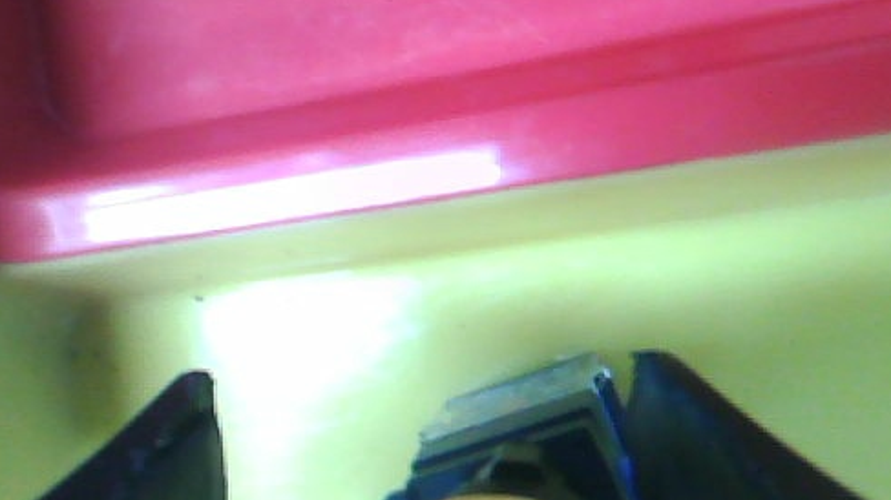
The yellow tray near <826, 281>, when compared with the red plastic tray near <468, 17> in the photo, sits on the right.
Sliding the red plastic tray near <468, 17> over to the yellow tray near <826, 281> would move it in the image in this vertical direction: down.
